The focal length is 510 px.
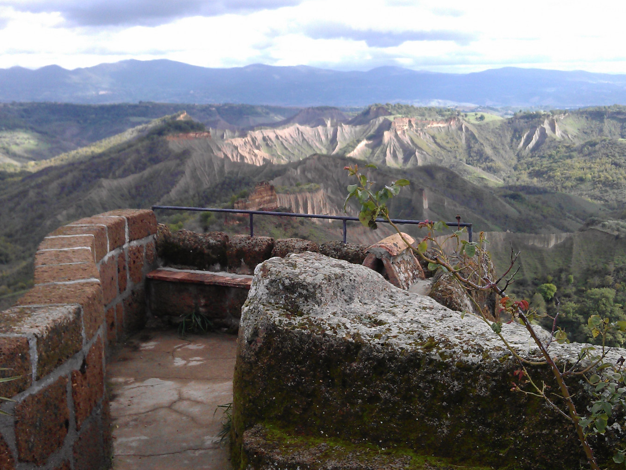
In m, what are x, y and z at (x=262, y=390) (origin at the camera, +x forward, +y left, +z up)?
(1.98, 0.20, -0.60)

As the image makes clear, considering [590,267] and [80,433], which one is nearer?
[80,433]

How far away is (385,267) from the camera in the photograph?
3454mm

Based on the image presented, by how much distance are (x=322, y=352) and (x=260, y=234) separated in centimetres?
2497

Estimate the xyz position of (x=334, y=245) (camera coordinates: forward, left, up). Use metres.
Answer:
(4.13, -0.17, -0.08)

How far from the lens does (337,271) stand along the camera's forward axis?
2.18 m

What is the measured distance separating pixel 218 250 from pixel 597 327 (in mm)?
3591

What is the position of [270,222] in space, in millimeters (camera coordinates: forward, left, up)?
(27045, 2235, 665)

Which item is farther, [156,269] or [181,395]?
[156,269]

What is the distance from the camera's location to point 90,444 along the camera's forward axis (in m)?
2.32

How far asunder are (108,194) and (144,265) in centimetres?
5995

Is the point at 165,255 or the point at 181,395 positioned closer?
the point at 181,395

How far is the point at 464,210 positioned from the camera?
54494 millimetres

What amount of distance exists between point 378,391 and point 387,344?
0.54 ft

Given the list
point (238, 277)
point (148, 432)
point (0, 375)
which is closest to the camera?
point (0, 375)

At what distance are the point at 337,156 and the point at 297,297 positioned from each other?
61.6 m

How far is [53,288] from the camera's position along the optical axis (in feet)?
7.82

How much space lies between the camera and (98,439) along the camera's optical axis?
242 centimetres

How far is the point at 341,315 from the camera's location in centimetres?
198

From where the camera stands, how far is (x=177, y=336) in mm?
4430

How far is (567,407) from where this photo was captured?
1523mm

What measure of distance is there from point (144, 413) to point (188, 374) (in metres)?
0.59

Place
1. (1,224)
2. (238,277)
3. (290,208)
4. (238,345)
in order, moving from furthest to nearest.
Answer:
1. (1,224)
2. (290,208)
3. (238,277)
4. (238,345)
